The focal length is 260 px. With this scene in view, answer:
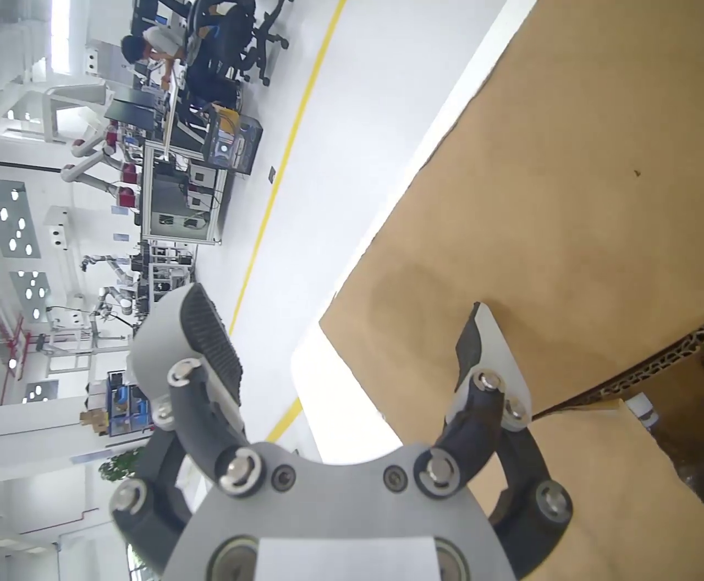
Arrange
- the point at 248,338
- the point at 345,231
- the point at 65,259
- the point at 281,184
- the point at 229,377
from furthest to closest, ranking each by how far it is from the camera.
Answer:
the point at 65,259, the point at 248,338, the point at 281,184, the point at 345,231, the point at 229,377

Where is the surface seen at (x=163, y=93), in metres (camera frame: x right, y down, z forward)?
(-1.795, -2.001, 2.465)

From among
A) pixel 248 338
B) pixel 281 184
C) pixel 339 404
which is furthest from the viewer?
pixel 248 338

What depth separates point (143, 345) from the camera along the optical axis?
88mm

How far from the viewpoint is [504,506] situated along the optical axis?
2.64 inches

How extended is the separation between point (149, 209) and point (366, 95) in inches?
105.42

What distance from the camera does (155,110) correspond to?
2.308 metres

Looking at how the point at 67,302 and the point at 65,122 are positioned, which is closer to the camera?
the point at 65,122

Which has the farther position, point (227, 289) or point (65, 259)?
point (65, 259)

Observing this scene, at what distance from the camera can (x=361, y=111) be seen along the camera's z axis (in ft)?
4.403

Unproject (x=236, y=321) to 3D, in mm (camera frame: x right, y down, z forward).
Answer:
(-1192, 312, 2927)

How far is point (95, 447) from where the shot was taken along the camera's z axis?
409.1cm

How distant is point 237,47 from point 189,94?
2.239 feet

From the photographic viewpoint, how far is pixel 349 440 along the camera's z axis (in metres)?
0.481

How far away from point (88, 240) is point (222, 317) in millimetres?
3547

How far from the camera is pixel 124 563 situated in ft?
13.323

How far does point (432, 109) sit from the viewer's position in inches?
40.18

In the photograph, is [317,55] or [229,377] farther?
[317,55]

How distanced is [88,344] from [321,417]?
6.238 metres

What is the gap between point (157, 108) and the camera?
2.326 meters

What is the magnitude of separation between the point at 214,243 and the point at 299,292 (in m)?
2.095

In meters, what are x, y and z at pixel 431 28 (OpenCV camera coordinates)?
(0.366, -1.091, 1.007)

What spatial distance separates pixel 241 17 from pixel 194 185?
1.584 metres
